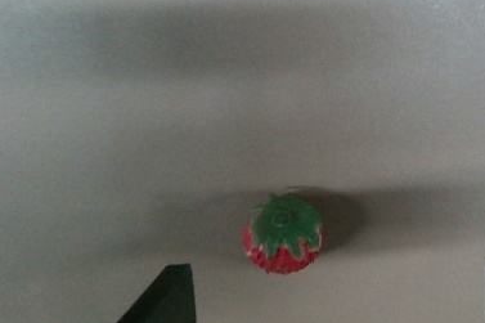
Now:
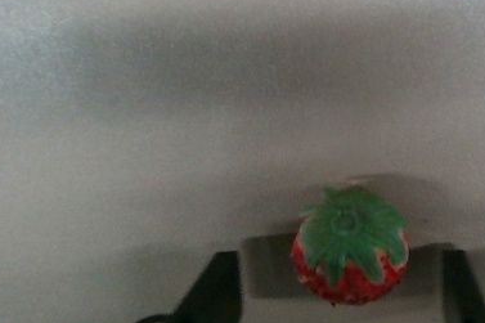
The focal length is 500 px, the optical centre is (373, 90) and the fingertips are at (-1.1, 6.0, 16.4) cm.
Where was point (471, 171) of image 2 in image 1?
[372, 190]
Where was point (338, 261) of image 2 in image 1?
[274, 244]
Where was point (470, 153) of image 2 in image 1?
[372, 178]
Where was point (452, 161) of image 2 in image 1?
[360, 180]
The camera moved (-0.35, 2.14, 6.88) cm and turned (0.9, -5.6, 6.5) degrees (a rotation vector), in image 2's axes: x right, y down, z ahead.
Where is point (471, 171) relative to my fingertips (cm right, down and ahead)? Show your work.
Match in image 1: (372, 190)
Lens distortion: small
Without the rotation = (372, 190) rotated by (-0.9, 5.6, -6.5) degrees = (433, 195)
Parallax in x = 433 - 471 = -38 px
Pixels from centre = 433 - 373 = 60 px
Depth = (focal length * move right - pixels from centre * move ahead) / parallax = (500 * (-0.35) - 60 * 6.88) / (-38) = (-175 - 412.8) / (-38) = -587.8 / (-38) = 15.5 cm
Right of the camera = (x - centre x) * depth / focal length = (471 - 373) * 15.5 / 500 = 3.0 cm
Down from the camera = (y - centre y) * depth / focal length = (171 - 90) * 15.5 / 500 = 2.5 cm
From the fingertips = (right, down, depth) - fingertips = (3.0, 2.5, 15.5) - (-1.1, 6.0, 16.4) = (4.1, -3.5, -0.9) cm
If I closed now, would that point be between the fingertips? no
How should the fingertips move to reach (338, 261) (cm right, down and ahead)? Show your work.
Match in image 1: (274, 244)
Lens distortion: small
Without the rotation = (274, 244) rotated by (-0.9, 5.6, -6.5) degrees = (342, 258)
Parallax in x = 342 - 338 = 4 px, too small to triangulate
Depth ~ 13.1 cm
Right of the camera = (x - centre x) * depth / focal length = (338 - 373) * 13.1 / 500 = -0.9 cm
Down from the camera = (y - centre y) * depth / focal length = (261 - 90) * 13.1 / 500 = 4.5 cm
From the fingertips = (right, down, depth) - fingertips = (-0.9, 4.5, 13.1) - (-1.1, 6.0, 16.4) = (0.2, -1.5, -3.3) cm
If I closed now, would that point be between the fingertips? no
